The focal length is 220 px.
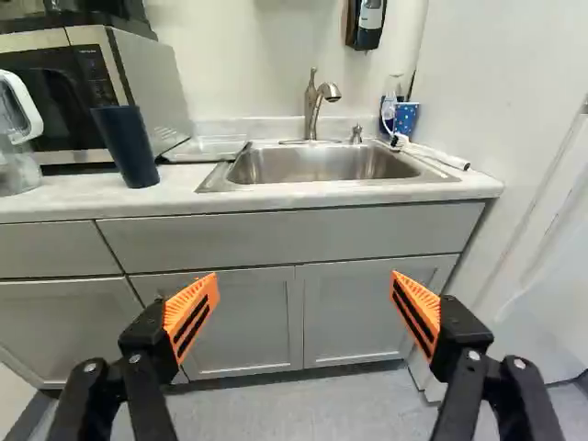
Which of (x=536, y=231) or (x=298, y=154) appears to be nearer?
(x=536, y=231)

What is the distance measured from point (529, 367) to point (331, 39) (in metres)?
1.084

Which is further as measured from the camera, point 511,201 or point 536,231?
point 511,201

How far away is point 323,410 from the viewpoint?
817 mm

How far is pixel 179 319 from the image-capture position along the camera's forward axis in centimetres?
12.6

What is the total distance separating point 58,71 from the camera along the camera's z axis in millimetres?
474

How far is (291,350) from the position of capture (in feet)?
2.676

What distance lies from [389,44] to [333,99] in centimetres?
45.2

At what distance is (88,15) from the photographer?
46.4 centimetres

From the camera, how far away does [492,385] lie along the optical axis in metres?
0.101

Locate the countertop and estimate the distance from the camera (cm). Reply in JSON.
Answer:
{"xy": [303, 193], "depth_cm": 49.5}

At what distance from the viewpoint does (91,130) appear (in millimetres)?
546

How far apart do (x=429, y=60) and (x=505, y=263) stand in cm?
74.0

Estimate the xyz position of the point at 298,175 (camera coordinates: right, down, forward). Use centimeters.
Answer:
(-2.2, -23.3, 92.5)

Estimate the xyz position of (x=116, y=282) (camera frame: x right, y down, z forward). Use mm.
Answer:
(-475, 133, 550)

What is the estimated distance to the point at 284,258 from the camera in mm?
563

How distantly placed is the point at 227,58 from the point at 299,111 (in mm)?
331

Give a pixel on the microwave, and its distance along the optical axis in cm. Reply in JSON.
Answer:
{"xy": [152, 92], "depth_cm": 61.7}

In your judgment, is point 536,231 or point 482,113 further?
point 482,113
